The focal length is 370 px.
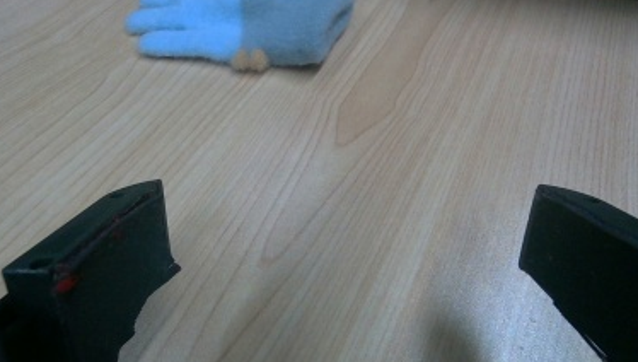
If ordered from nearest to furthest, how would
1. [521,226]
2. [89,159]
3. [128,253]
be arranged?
[128,253]
[521,226]
[89,159]

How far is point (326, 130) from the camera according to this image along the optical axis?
0.163m

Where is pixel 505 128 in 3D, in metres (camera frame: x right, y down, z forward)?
(0.080, -0.022, 0.161)

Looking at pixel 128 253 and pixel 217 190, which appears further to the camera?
pixel 217 190

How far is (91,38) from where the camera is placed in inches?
8.42

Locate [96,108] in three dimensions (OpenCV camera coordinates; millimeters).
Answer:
(-109, -35, 177)

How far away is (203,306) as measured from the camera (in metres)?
0.119

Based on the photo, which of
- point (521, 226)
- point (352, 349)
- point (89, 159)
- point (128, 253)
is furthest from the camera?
point (89, 159)

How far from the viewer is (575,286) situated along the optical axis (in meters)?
0.076

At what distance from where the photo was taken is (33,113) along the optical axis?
177mm

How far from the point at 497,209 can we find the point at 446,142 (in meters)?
0.035

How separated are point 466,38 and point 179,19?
0.518 ft

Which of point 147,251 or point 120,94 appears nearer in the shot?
point 147,251

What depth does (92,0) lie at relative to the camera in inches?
9.45

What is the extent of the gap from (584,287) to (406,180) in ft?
0.254

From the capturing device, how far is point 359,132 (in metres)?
0.162

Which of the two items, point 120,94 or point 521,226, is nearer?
point 521,226

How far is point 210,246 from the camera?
0.131 metres

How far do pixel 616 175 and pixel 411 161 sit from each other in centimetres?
7.8

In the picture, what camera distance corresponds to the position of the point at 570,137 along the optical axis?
0.514ft

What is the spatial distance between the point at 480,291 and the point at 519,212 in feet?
0.119

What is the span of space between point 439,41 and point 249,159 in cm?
12.2

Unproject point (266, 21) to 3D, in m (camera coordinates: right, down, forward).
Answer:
(-0.027, -0.082, 0.190)
